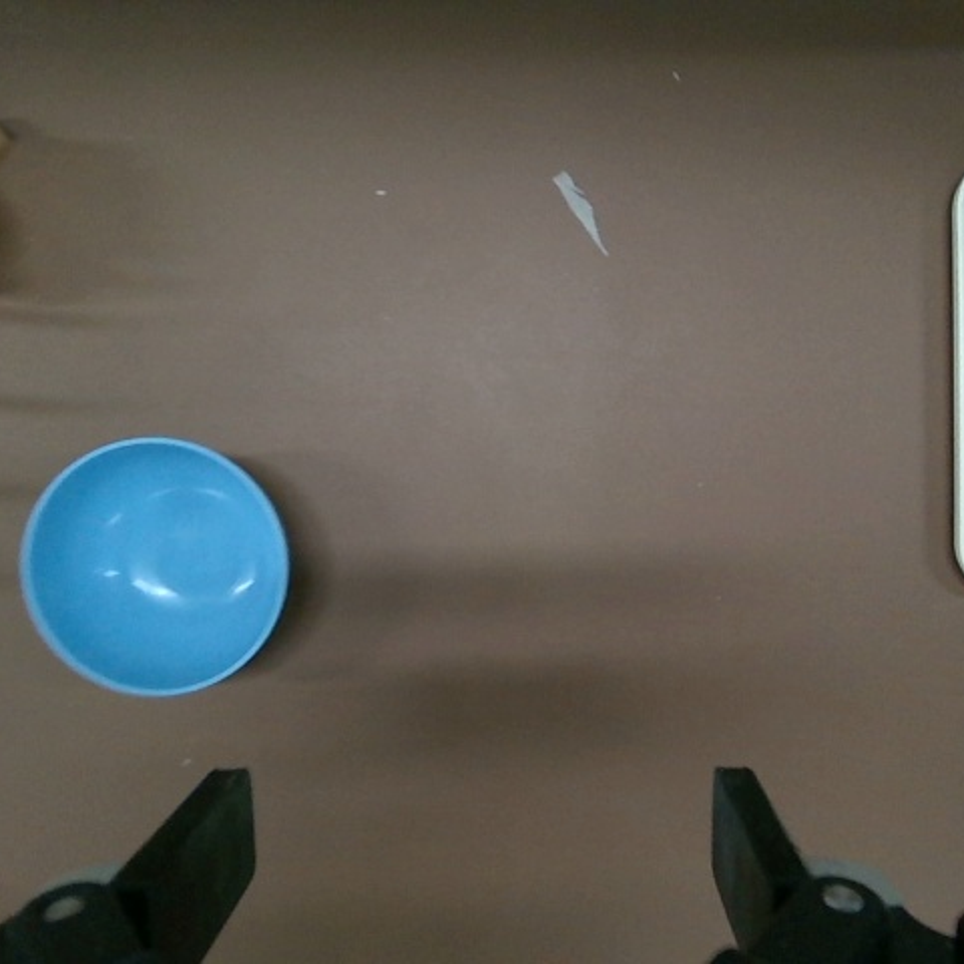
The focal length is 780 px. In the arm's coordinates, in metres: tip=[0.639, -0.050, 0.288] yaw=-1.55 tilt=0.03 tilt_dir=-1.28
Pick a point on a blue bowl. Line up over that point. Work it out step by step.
Blue bowl: at (155, 547)
Where the gripper would land: (501, 558)
Offset right in the image ~ -0.194 m
Offset up in the image ~ 0.013 m
Image right, in the arm's axes = (cos(yaw), sin(yaw)) = (cos(-1.55), sin(-1.55)) = (0.021, -1.000)
Image up, in the arm's axes = (-sin(yaw), cos(yaw)) = (1.000, 0.021)
Move = offset right * image right + offset up * image up = -0.194 * (0.021, -1.000) + 0.013 * (1.000, 0.021) = (0.009, 0.194) m
New position = tip + move = (0.639, -0.050) + (0.009, 0.194) = (0.648, 0.144) m
Length of the move = sqrt(0.009**2 + 0.194**2) = 0.194 m
Lined up before the move (within 0.02 m)? 0.194 >= 0.02, so no
